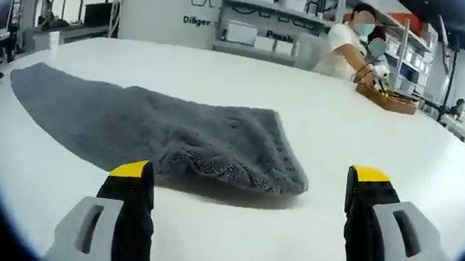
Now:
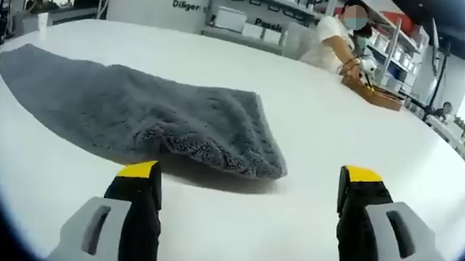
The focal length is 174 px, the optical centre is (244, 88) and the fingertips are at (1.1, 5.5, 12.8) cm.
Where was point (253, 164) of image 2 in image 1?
[277, 182]
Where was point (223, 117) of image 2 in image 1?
[241, 136]
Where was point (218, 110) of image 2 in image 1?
[236, 129]
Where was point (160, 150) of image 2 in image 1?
[187, 173]
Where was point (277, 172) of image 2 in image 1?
[300, 188]
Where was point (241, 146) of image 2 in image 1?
[264, 165]
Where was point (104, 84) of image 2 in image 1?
[123, 107]
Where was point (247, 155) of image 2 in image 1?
[271, 173]
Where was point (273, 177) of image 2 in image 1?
[295, 193]
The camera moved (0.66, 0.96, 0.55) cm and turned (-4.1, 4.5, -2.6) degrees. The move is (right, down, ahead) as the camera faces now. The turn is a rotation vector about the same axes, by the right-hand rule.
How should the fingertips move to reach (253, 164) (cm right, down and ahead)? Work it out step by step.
Same point in image 1: (277, 182)
Lens distortion: too large to triangulate
Depth ≈ 13.8 cm
Right of the camera ≈ 0.7 cm
Down from the camera ≈ 6.5 cm
From the fingertips = (right, down, depth) - fingertips = (0.7, 6.5, 13.8) - (1.1, 5.5, 12.8) = (-0.4, 1.0, 1.0) cm
Would the fingertips close on that exact spot? maybe
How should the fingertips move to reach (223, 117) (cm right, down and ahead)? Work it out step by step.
Same point in image 1: (241, 136)
Lens distortion: small
Without the rotation = (241, 136) rotated by (4.1, -4.5, 2.6) degrees = (226, 123)
Disparity in y = 123 - 117 = 6 px, too small to triangulate
Depth ≈ 20.1 cm
Right of the camera = (x - centre x) * depth / focal length = (223 - 244) * 20.1 / 174 = -2.4 cm
Down from the camera = (y - centre y) * depth / focal length = (117 - 88) * 20.1 / 174 = 3.4 cm
From the fingertips = (right, down, depth) - fingertips = (-2.4, 3.4, 20.1) - (1.1, 5.5, 12.8) = (-3.5, -2.1, 7.3) cm
Would the fingertips close on that exact spot? no
